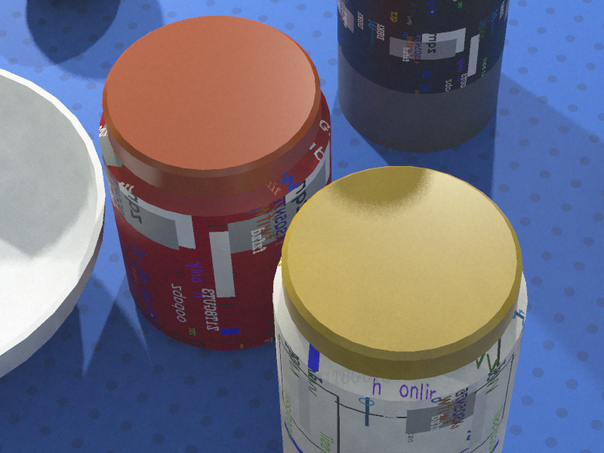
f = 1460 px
Going straight from the jar at x=211, y=171 to the point at x=260, y=395 covers 11.9 cm.
Seen from the camera, the jar at x=211, y=171 lies at a depth of 51.8 cm.
The point at x=310, y=363 has a depth from the camera of 45.5 cm.
The camera sees the point at x=279, y=223 at a depth of 54.6 cm.
Judging by eye, the point at x=260, y=395 is 59.6 cm from the camera.
Taking depth into account, the point at x=136, y=75 and the point at x=310, y=363 are 14.9 cm apart.
Along the optical axis, the point at x=62, y=114 is offset behind the point at x=501, y=325 by 17.1 cm.
